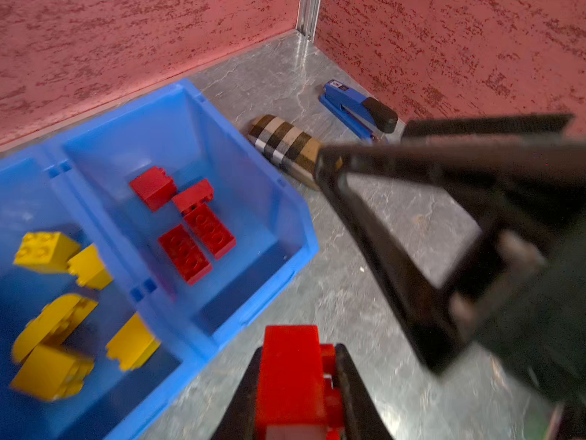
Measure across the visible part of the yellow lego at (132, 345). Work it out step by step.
Actual span ≈ 3.8 cm
Edge pixels: (118, 331), (147, 359)
Span in the image = √((147 - 118)² + (359 - 331)²) = 40 px
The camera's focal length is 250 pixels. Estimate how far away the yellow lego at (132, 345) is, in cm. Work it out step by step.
Depth = focal length · actual span / span in the image = 250 · 3.8 / 40 = 23.8 cm
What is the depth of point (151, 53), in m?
0.412
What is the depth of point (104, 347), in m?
0.262
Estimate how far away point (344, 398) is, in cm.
6.6
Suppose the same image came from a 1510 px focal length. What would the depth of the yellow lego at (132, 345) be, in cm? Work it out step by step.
Depth = focal length · actual span / span in the image = 1510 · 3.8 / 40 = 143.4 cm
